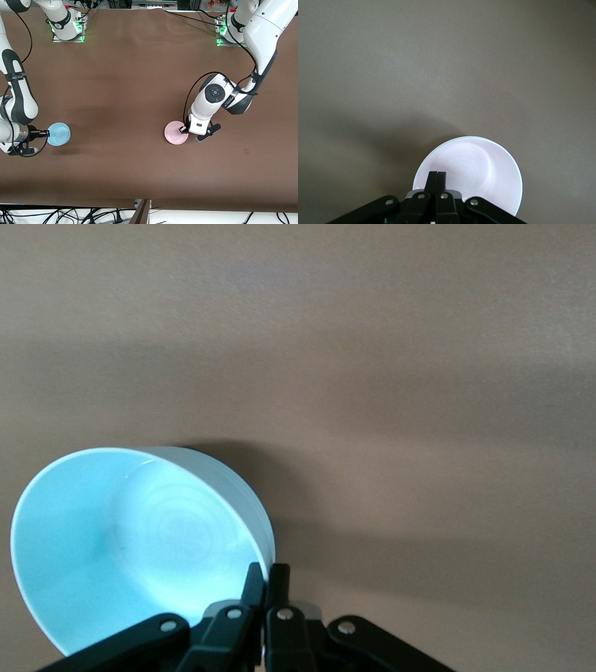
Question: distance camera the bowl @ (129, 545)
Measure in meters. Roughly is fine.
Answer: 0.20 m

Question: the camera and the spot at (587, 627) less than 0.27 m apart?
Answer: yep

Question: Would you say the spot at (95, 667) is behind the spot at (332, 235), depth-wise, from the camera's view?
Answer: nope

Question: What's the distance from my viewpoint to the spot at (513, 580) in meters? Roughly is fine.
Answer: 0.18 m

Question: Does the spot at (265, 552) fall at a range of less than 0.08 m from the camera?
Answer: nope

Question: distance camera the spot at (60, 549)
Measure in meters. Roughly is fine.
Answer: 0.17 m

Question: Can you estimate how far the spot at (587, 627) is from the bowl @ (129, 545) in meters? Roughly is fine.
Answer: 0.23 m

